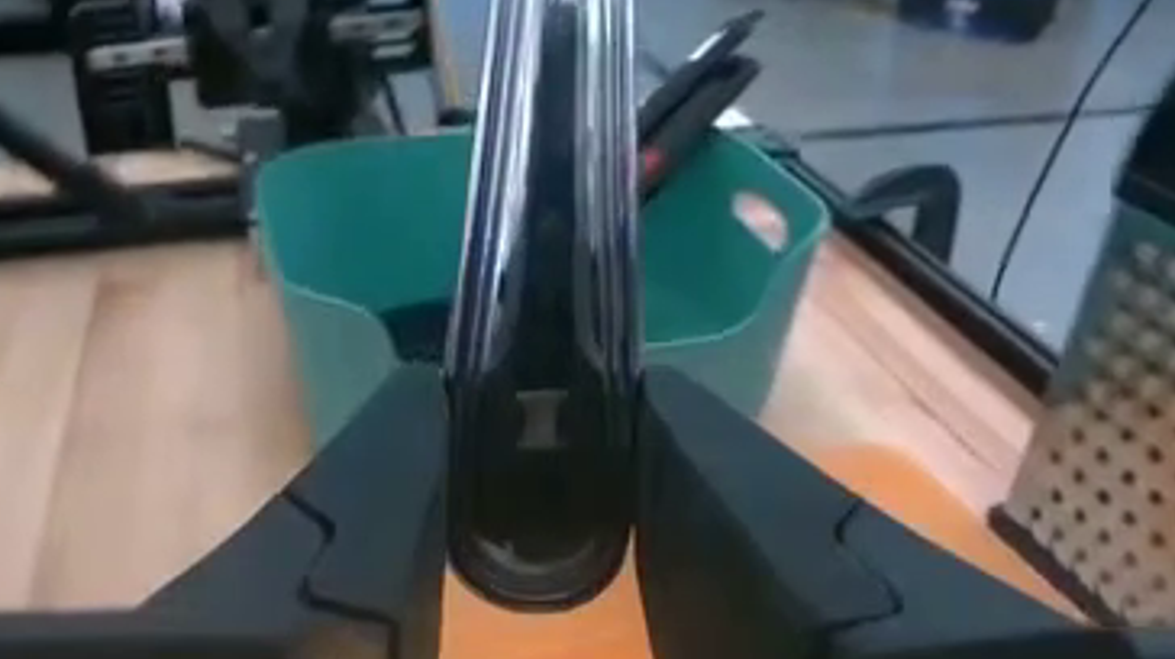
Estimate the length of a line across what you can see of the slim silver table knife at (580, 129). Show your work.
Real span ≈ 1.4 cm
Edge pixels: (476, 129), (637, 129)
Span in the image = 637 - 476 = 161 px
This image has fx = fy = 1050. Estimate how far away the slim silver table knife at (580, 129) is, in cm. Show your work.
Distance from the camera = focal length * real span / span in the image = 1050 * 1.4 / 161 = 9.1 cm
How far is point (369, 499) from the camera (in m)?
0.073
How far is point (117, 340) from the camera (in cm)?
64.3
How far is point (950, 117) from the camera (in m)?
3.241
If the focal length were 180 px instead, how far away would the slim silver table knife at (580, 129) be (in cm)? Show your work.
Distance from the camera = focal length * real span / span in the image = 180 * 1.4 / 161 = 1.6 cm
